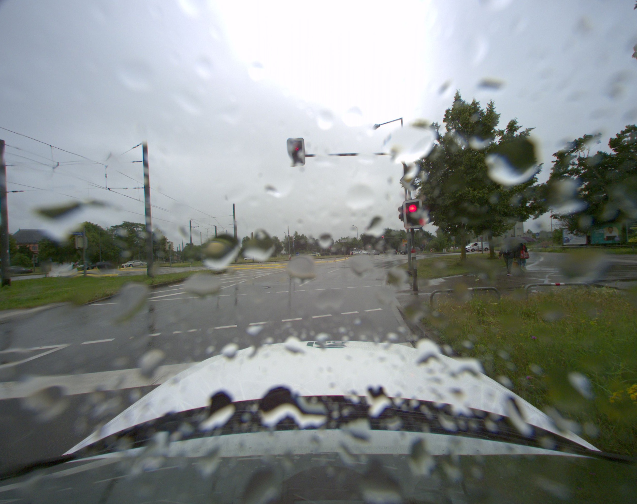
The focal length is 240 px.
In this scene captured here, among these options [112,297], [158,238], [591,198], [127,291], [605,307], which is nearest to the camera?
[605,307]

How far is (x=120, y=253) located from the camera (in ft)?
212

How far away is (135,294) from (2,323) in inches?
146

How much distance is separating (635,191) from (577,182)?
6.00 metres

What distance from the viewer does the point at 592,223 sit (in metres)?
32.4

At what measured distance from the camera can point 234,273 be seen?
1730cm

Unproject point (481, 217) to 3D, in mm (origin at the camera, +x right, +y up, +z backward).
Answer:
(12106, 2460, -18210)

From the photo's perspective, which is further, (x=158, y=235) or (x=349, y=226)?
(x=158, y=235)

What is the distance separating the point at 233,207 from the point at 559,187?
4898 centimetres

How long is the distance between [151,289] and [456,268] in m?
16.6

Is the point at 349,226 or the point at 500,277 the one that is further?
the point at 349,226

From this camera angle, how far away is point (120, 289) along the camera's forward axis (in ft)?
30.6

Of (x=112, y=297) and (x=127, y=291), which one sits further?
(x=127, y=291)

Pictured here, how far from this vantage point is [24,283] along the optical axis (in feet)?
53.0

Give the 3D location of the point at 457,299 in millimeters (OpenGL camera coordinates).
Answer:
(2884, -1042, -5121)

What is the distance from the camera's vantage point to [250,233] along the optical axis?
33.2 metres

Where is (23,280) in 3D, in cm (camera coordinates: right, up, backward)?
(-2261, -220, -1798)

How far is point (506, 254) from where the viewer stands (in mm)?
10843

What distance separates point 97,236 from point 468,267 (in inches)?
3780

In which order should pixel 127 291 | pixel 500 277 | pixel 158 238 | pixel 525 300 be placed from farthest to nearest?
pixel 158 238, pixel 500 277, pixel 127 291, pixel 525 300

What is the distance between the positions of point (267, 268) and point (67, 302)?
14128 millimetres

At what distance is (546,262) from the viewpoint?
16.0 meters

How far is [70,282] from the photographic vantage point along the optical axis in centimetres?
1585
